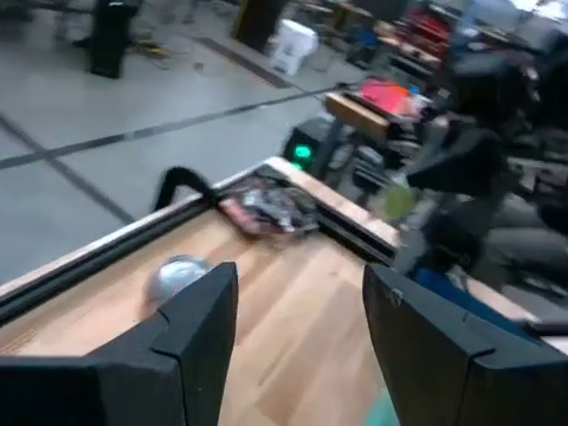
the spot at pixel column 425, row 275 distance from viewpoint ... 634 millimeters.
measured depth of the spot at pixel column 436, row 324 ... 71 millimeters.
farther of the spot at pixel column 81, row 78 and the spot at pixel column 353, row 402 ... The spot at pixel column 81, row 78.
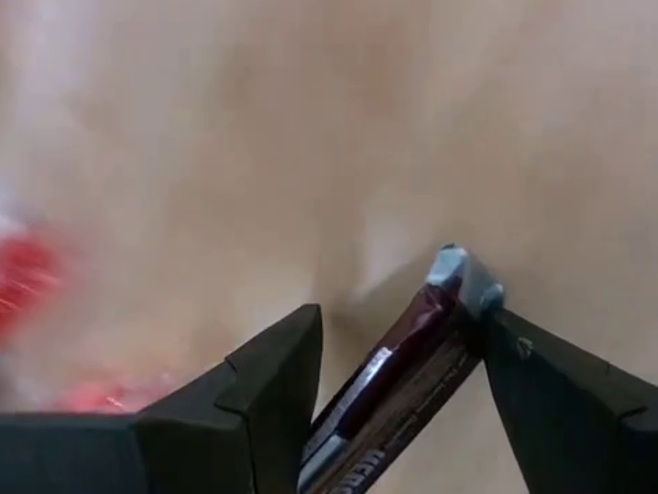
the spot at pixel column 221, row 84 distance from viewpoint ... 94 millimeters.
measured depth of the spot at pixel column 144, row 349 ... 127 millimeters.
